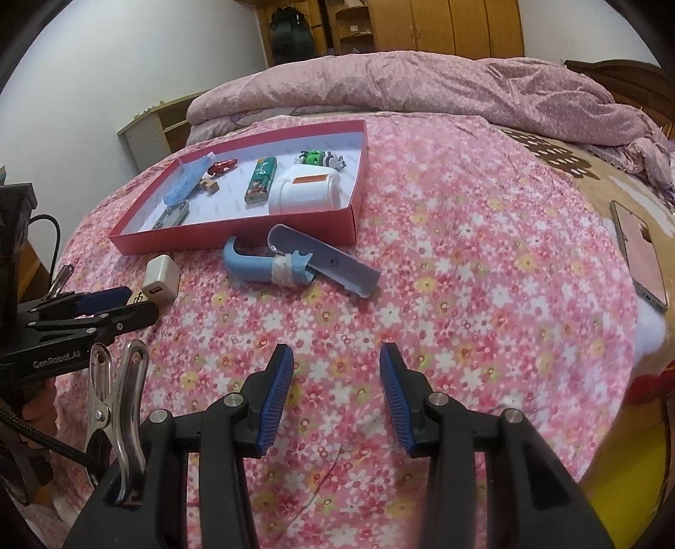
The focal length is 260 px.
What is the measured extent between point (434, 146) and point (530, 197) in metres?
0.113

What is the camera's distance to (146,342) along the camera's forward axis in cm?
15.8

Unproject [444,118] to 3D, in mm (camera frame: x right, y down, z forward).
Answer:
(213, -331, 415)

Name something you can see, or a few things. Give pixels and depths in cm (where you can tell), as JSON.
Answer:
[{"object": "green lighter", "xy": [262, 182], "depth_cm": 23.1}, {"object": "phone", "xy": [641, 254]}, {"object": "white bottle", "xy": [306, 192], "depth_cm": 15.9}, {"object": "rolled pink quilt", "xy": [422, 85], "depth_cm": 52.1}, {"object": "white charger plug", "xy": [160, 279], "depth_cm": 16.3}, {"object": "red tray", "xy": [236, 239], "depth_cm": 17.8}]

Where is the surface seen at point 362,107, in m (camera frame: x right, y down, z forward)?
(0.069, -0.505, 0.620)

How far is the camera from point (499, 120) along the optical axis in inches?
17.65

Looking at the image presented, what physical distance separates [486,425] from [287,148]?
0.328 m

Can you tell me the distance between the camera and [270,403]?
0.079 meters

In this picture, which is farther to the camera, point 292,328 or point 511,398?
point 292,328

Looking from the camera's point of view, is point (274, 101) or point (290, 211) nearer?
point (290, 211)

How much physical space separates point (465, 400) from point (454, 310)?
5.0cm

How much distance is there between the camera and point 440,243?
6.49 inches

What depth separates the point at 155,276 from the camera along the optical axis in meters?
0.162

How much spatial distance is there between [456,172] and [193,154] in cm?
34.1

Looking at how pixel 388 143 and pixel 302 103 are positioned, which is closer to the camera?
pixel 388 143

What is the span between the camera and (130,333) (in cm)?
16.3

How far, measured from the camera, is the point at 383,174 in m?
0.228

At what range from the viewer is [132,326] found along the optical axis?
0.453 feet
